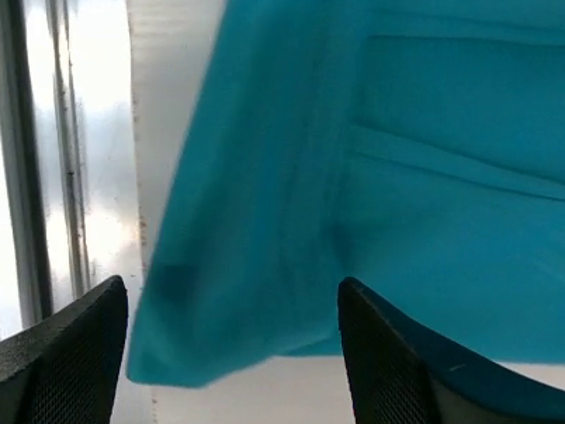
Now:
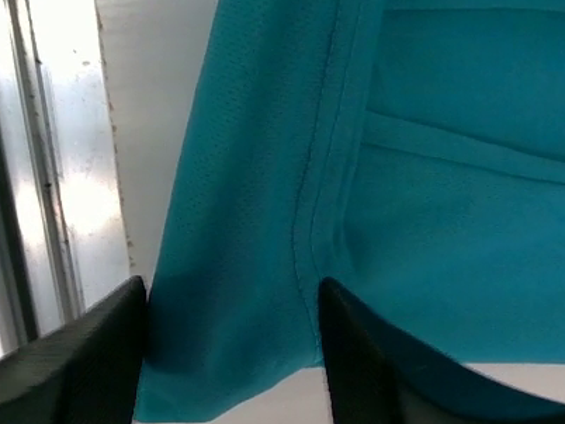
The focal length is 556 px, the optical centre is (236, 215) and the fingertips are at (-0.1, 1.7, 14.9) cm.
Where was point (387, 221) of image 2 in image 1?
[370, 221]
